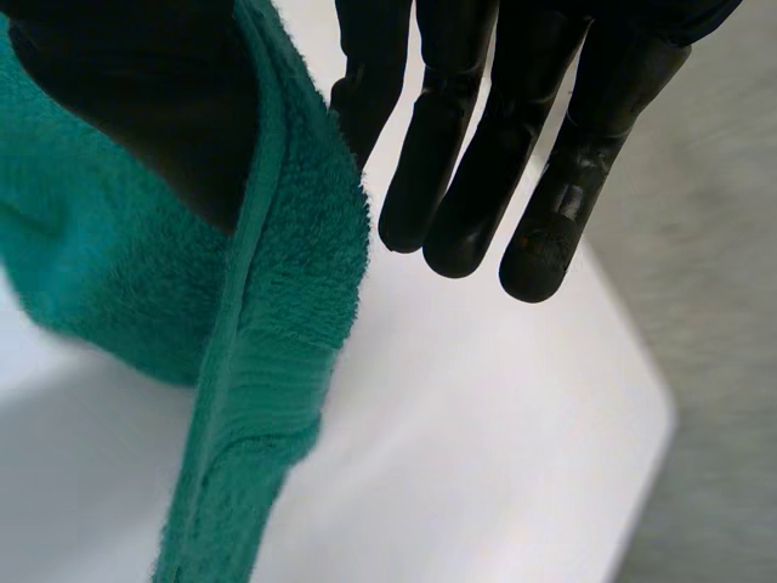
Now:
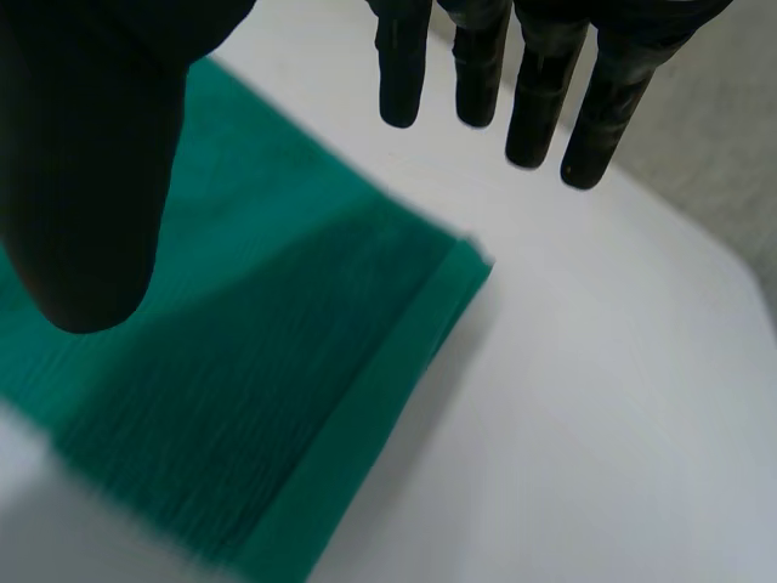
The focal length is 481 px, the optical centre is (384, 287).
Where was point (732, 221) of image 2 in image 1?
[679, 374]
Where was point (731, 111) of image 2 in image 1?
[713, 293]
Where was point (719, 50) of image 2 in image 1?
[723, 243]
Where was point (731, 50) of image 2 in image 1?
[732, 248]
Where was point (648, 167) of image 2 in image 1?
[635, 302]
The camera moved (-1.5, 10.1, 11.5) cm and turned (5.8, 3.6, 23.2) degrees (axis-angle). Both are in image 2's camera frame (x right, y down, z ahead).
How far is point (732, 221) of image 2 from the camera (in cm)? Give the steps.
Match in image 1: (679, 374)
Lens distortion: small
Corrected for the turn = (679, 374) rotated by (-5.8, -3.6, -23.2) degrees = (662, 304)
Parallax in y = 304 − 221 = 83 px
Pixels from centre = 304 − 287 = 17 px
Depth = (focal length × move down − pixels from centre × move ahead) ÷ parallax = (481 × 10.1 − 17 × 11.5) ÷ 83 = (4858.1 − 195.5) ÷ 83 = 4662.6 ÷ 83 = 56.2 cm
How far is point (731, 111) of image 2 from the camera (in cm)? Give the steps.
Match in image 1: (713, 293)
Lens distortion: small
Corrected for the turn = (713, 293) rotated by (-5.8, -3.6, -23.2) degrees = (656, 221)
Parallax in y = 221 − 111 = 110 px
Pixels from centre = 221 − 287 = -66 px
Depth = (focal length × move down − pixels from centre × move ahead) ÷ parallax = (481 × 10.1 − (-66) × 11.5) ÷ 110 = (4858.1 − (-759)) ÷ 110 = 5617.1 ÷ 110 = 51.1 cm
